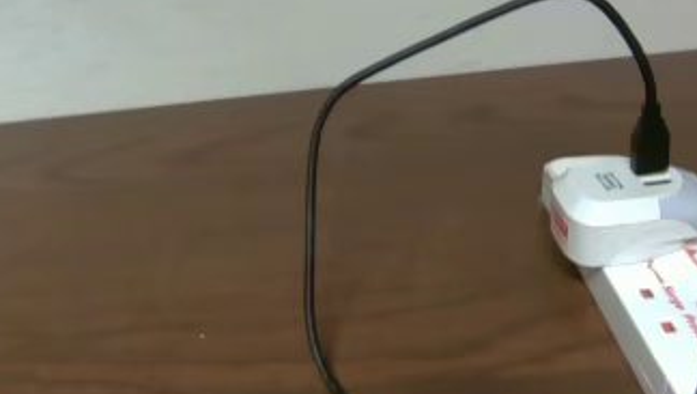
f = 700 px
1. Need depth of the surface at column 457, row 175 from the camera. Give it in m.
about 0.458m
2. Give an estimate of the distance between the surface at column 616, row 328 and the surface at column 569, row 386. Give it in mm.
about 43mm
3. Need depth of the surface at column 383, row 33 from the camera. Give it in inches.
about 23.6in
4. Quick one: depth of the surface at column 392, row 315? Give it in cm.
about 35.5cm
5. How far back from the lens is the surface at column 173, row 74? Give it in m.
about 0.606m
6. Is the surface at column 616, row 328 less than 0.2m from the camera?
no
